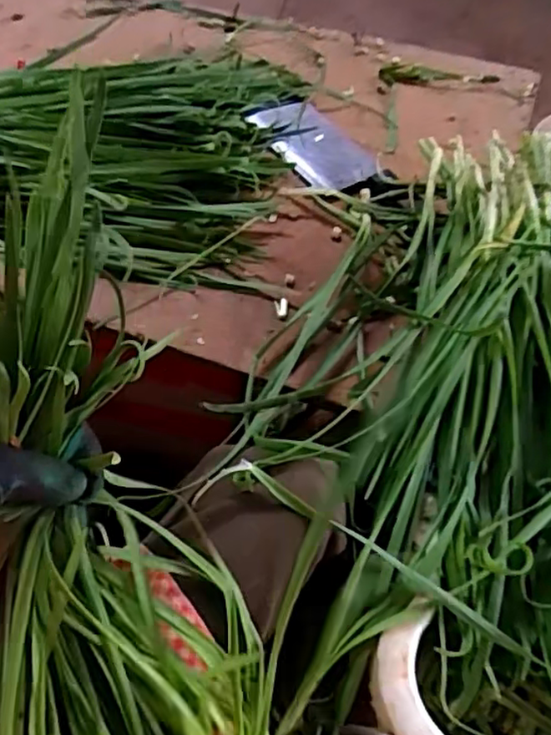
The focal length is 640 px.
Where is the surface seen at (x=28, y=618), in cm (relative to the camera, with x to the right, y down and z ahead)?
(-12.5, 12.7, 30.2)

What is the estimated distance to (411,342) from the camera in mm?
475

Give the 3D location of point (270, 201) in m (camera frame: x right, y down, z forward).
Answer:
(-0.007, -0.153, 0.615)

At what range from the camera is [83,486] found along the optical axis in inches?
12.84

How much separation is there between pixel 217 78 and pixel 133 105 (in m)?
0.105

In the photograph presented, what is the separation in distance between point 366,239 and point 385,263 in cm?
2.8

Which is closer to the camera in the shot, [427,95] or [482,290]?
[482,290]

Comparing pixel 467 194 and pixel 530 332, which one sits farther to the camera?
pixel 467 194

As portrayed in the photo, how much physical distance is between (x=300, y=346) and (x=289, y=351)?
10 millimetres

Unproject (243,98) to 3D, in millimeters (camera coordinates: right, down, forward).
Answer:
(-37, -275, 683)

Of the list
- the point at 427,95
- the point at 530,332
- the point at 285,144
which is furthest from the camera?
the point at 427,95

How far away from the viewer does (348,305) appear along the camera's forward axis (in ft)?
1.804

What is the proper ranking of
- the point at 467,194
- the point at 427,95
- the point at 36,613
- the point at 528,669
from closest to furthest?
the point at 36,613 < the point at 528,669 < the point at 467,194 < the point at 427,95

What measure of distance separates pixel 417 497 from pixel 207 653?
0.606 ft

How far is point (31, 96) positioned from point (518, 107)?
51.3 cm

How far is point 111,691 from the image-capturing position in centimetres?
32.0

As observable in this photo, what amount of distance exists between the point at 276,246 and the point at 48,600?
0.384m

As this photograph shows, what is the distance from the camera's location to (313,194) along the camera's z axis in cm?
62.6

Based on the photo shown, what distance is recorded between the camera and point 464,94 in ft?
2.507

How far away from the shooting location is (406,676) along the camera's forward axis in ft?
1.257

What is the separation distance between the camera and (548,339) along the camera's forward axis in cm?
51.0

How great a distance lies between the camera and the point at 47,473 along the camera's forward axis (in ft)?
1.020

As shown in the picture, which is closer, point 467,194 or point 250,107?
point 467,194
